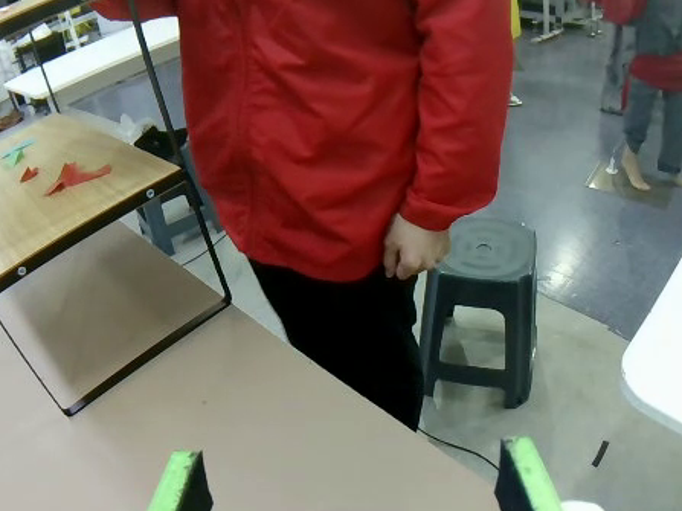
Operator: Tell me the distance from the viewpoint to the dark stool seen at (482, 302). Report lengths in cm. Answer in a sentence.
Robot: The dark stool seen at (482, 302) lies at roughly 129.0 cm from the camera.
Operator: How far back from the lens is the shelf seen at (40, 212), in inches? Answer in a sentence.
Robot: The shelf seen at (40, 212) has a depth from the camera of 17.9 in.
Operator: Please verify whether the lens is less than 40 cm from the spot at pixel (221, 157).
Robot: no
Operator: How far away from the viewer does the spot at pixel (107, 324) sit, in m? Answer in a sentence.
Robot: Along the camera's viewing axis, the spot at pixel (107, 324) is 0.571 m out.
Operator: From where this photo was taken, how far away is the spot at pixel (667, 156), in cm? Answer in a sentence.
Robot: Measured from the camera, the spot at pixel (667, 156) is 213.6 cm away.
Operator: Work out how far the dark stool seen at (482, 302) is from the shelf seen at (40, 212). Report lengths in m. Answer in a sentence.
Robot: The straight-line distance between the dark stool seen at (482, 302) and the shelf seen at (40, 212) is 1.050 m.
